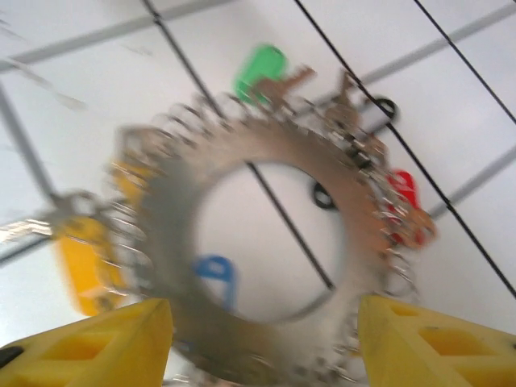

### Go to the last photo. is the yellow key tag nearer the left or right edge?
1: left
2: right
1

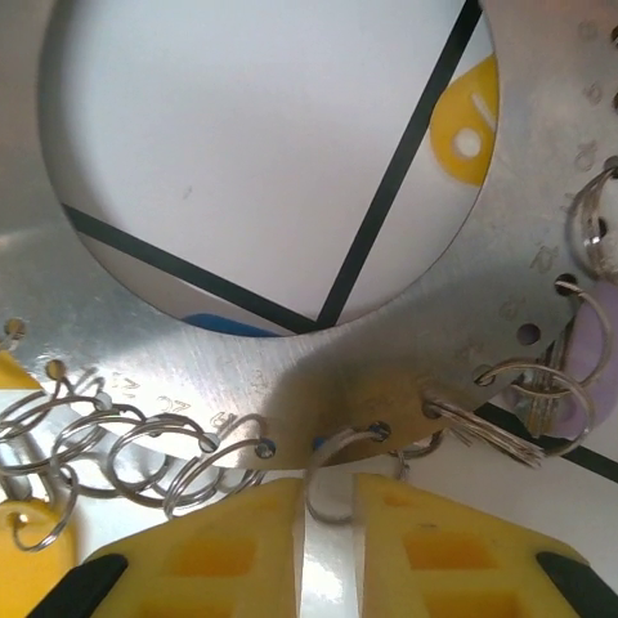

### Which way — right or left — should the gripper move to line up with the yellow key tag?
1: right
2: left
2

